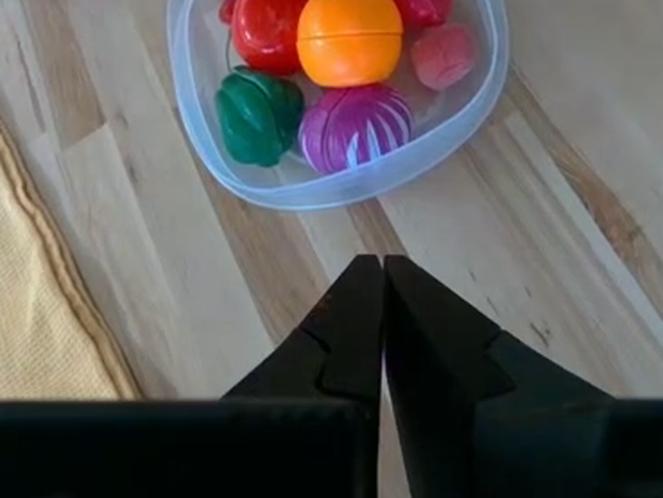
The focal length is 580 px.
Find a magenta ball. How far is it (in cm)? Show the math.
Position in the image: (359, 122)
Opposite edges: (302, 144), (405, 103)
Span in the image = √((405 - 302)² + (144 - 103)²) = 111 px
Physical span ≈ 5.5 cm
Depth = focal length · physical span / span in the image = 580 · 5.5 / 111 = 28.7 cm
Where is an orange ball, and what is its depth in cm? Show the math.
Position in the image: (352, 17)
Opposite edges: (298, 36), (400, 36)
Span in the image = 400 - 298 = 102 px
Physical span ≈ 4.9 cm
Depth = focal length · physical span / span in the image = 580 · 4.9 / 102 = 27.9 cm
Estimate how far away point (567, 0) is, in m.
0.282
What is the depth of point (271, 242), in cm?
29.8
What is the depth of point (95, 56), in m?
0.356
